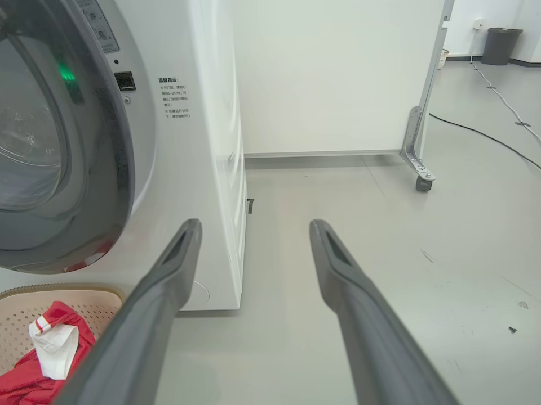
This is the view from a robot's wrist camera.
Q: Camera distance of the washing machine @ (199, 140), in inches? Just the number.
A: 12.7
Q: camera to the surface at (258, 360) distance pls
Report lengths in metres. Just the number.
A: 0.492
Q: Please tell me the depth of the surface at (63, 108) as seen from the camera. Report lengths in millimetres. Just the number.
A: 235
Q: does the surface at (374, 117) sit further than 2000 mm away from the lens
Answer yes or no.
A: no
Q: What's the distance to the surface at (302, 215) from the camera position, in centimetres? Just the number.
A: 84.0
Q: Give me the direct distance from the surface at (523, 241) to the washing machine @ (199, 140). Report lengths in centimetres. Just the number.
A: 84.8
